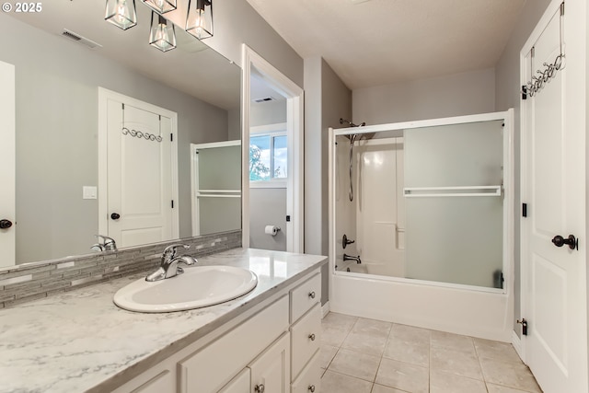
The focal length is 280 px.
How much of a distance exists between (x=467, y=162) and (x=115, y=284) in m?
2.61

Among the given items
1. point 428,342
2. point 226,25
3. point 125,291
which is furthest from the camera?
point 428,342

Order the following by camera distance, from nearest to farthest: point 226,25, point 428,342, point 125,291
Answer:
point 125,291 → point 226,25 → point 428,342

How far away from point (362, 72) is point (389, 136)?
2.62 feet

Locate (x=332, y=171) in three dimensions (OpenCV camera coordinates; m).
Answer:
(0.38, -0.25, 2.85)

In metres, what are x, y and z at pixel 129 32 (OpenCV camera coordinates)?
(-0.70, -0.69, 1.20)

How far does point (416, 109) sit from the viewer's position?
323 cm

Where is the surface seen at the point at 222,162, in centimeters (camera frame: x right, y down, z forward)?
(-44, -21, 173)

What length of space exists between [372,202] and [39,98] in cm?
310

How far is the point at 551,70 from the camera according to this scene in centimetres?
149

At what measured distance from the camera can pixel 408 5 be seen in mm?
1958

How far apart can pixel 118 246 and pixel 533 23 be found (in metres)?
2.63

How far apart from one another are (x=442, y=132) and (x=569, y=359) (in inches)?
70.1

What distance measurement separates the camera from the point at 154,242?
129 centimetres

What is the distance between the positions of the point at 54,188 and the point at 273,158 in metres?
2.49

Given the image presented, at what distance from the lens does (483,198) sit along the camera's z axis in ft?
7.72

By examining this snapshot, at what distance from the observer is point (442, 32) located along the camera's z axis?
7.48ft

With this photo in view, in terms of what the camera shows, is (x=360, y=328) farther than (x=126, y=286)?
Yes

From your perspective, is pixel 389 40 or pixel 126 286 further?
pixel 389 40

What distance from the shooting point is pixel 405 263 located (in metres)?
2.65

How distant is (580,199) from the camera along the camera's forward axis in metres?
1.22

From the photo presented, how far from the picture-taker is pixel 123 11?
1.16 metres

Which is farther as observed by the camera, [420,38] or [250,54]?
[420,38]
